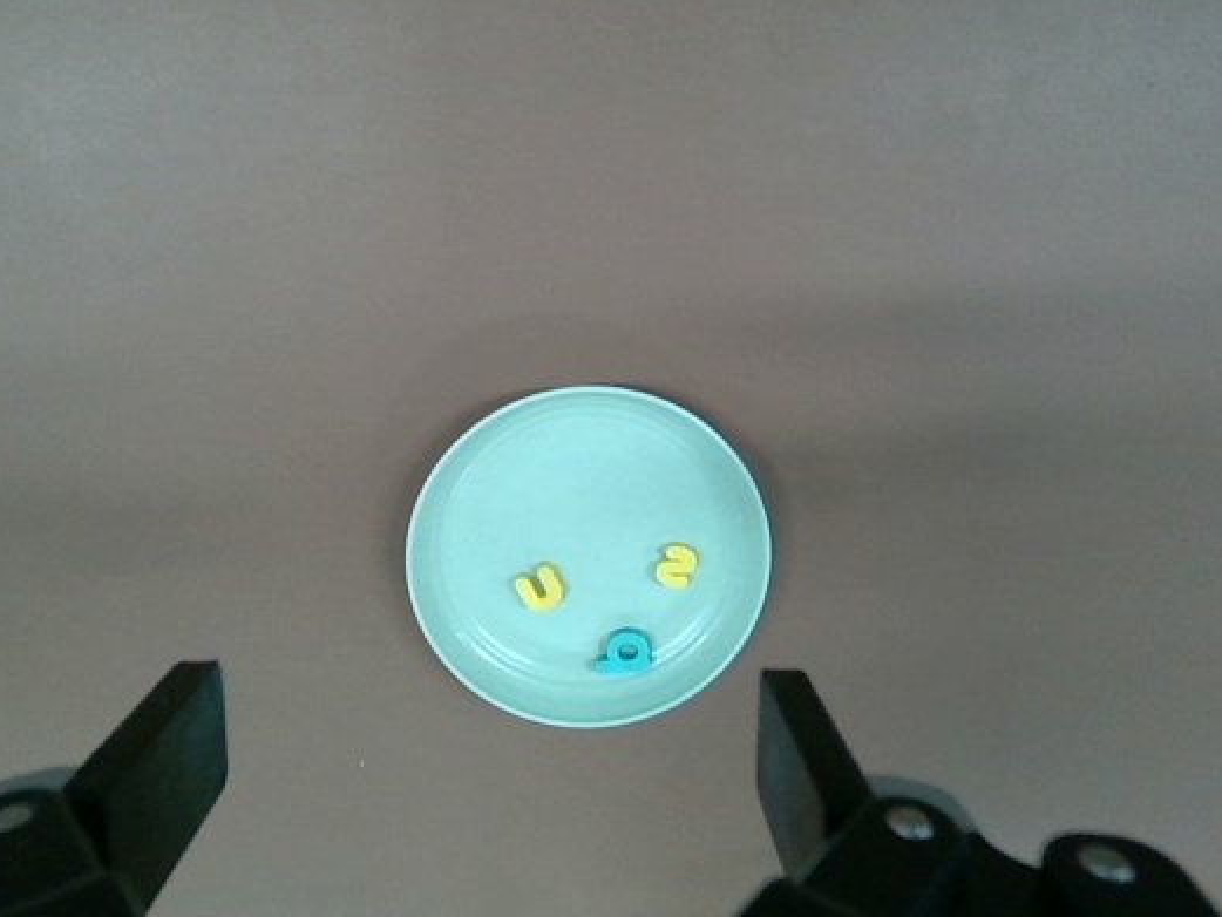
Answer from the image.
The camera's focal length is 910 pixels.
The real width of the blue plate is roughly 19.7 centimetres.
